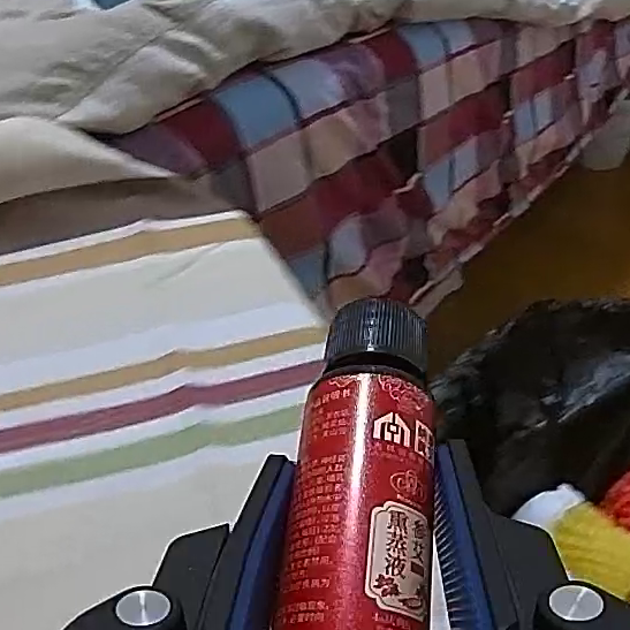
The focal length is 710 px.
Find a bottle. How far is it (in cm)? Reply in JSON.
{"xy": [361, 528], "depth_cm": 9.8}
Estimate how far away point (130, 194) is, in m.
0.36
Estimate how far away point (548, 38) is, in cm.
101.6
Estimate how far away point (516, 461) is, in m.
0.40
